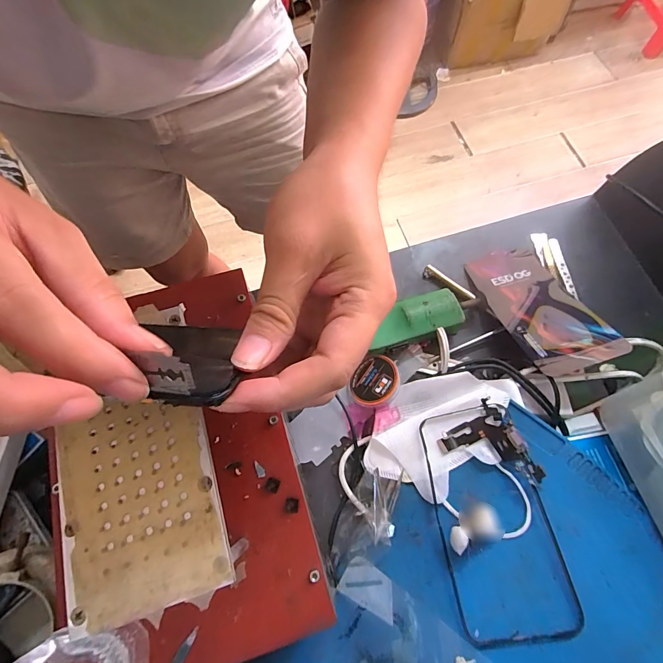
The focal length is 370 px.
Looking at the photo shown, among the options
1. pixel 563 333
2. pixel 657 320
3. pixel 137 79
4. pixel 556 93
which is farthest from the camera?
pixel 556 93

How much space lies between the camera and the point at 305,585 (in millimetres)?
232

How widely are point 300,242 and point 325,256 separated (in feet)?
0.048

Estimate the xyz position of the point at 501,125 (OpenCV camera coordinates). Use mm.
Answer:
(711, -863, 1560)

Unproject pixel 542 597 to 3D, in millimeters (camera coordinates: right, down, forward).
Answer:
(137, 173, 242)

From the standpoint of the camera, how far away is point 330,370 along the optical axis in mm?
165

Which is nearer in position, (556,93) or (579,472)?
(579,472)

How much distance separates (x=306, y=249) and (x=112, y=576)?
0.627 feet

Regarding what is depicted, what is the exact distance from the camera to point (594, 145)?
155.1 centimetres

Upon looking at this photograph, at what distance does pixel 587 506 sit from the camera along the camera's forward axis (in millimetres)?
262

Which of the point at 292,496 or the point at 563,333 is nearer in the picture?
the point at 292,496

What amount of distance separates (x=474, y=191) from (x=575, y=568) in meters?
1.437

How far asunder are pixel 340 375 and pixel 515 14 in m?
1.999

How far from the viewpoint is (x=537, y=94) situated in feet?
5.360

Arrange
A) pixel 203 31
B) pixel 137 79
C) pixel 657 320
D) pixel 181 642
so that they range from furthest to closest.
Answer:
pixel 657 320 > pixel 137 79 > pixel 203 31 > pixel 181 642

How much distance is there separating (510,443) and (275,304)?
0.713 ft

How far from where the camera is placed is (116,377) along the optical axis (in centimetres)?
13.5

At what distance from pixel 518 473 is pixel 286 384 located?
212mm

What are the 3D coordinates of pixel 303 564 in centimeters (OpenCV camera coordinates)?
(-1.8, 14.8, 23.6)

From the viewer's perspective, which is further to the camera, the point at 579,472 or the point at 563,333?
the point at 563,333

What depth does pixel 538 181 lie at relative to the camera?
1457mm

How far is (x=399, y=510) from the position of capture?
29.6cm

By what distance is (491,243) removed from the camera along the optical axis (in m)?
0.418
